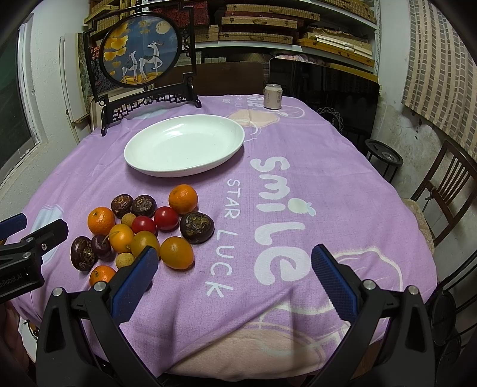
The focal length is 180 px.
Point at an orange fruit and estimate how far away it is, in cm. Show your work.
Location: (182, 198)
Edge pixels: (169, 205), (196, 192)
Span in pixels = √((196 − 169)² + (205 − 192)²) = 30 px
True span ≈ 3.9 cm
Depth = focal length × true span ÷ span in pixels = 180 × 3.9 ÷ 30 = 23.4 cm
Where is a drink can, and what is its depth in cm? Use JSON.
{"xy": [272, 93], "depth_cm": 55.4}
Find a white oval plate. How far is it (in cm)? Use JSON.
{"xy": [184, 145], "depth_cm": 37.8}
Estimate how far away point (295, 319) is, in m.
0.136
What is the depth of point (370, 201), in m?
0.250
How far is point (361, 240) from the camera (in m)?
0.199
